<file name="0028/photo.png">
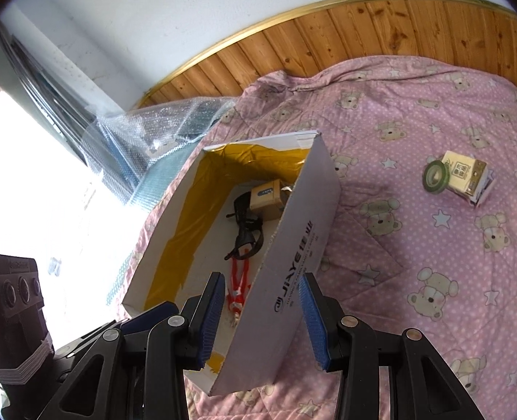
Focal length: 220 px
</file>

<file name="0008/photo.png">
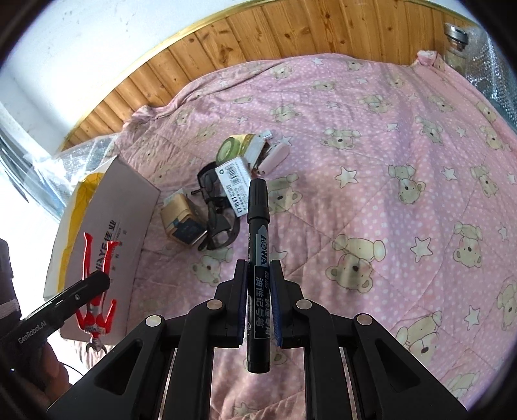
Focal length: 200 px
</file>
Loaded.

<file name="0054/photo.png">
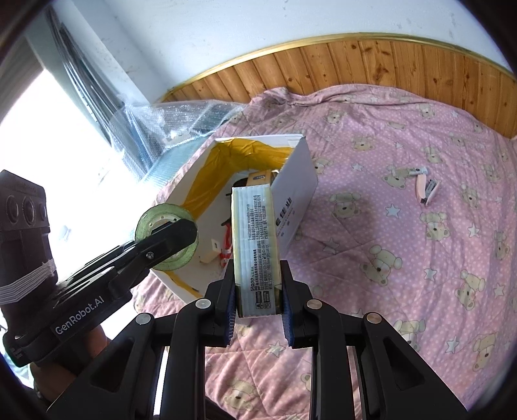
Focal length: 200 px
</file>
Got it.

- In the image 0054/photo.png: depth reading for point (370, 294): 237 millimeters
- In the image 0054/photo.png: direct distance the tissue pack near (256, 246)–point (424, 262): 288 millimeters
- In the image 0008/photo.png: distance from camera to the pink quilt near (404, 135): 220 millimeters
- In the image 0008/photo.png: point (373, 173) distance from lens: 213 millimeters
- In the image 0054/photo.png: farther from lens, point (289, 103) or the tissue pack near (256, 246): Point (289, 103)
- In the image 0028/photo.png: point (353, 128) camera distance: 396 millimeters
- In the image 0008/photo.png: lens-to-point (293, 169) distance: 271 millimeters
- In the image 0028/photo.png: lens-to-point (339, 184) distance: 320 millimeters
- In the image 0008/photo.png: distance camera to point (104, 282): 135 millimeters
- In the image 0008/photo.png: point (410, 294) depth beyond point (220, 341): 77 millimeters
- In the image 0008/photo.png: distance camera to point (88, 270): 135 millimeters
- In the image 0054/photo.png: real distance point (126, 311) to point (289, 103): 830 millimeters
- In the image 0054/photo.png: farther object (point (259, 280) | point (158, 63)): Point (158, 63)
